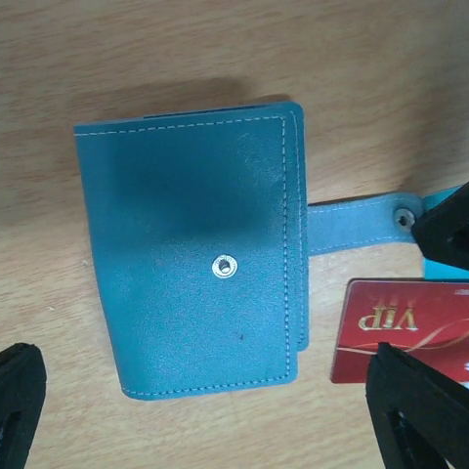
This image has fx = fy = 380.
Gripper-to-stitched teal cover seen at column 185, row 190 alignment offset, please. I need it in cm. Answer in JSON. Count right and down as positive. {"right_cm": -0.7, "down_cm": -3.1}
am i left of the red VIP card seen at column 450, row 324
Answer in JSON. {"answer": true}
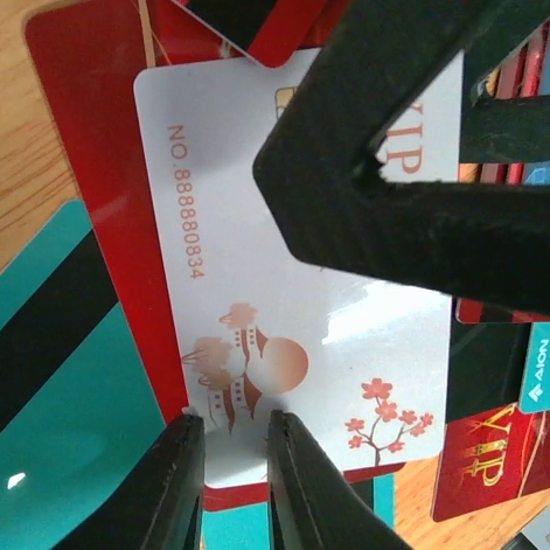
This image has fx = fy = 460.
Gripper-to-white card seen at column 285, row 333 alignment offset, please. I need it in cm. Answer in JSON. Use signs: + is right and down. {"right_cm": 1.0, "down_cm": -2.2}
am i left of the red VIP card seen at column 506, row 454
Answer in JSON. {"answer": true}
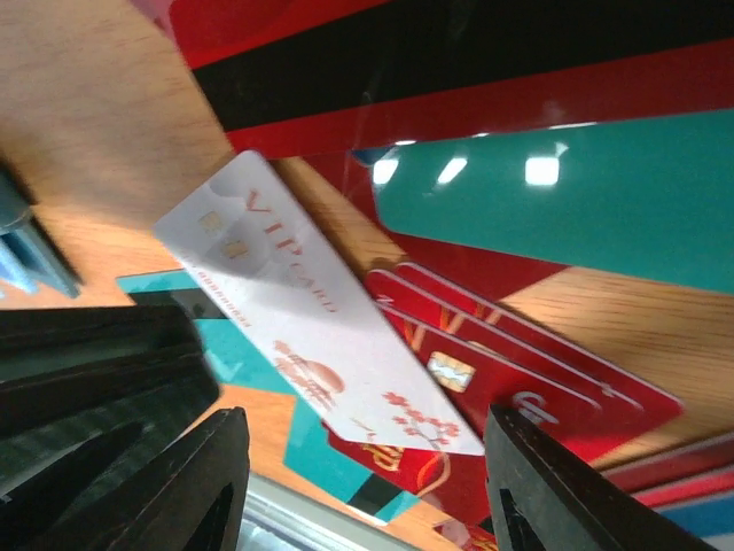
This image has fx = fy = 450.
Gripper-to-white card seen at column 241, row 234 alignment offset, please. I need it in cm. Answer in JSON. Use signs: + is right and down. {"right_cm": -2.7, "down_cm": -3.7}
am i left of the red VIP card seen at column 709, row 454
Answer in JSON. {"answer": true}
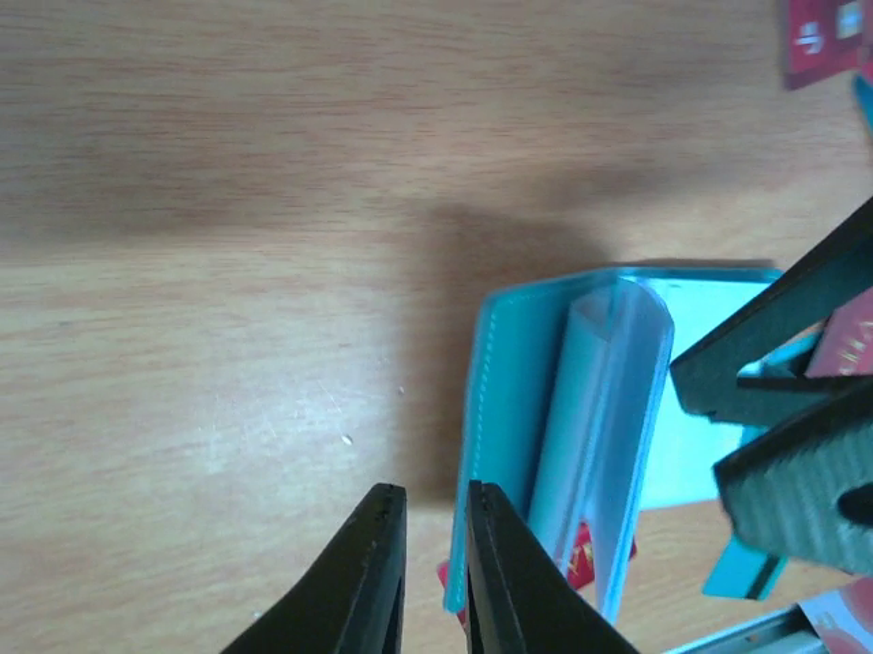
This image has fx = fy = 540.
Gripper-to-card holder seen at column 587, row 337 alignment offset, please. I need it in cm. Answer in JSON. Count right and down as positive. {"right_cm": 4.1, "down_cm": -0.5}
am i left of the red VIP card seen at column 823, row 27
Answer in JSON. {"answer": true}
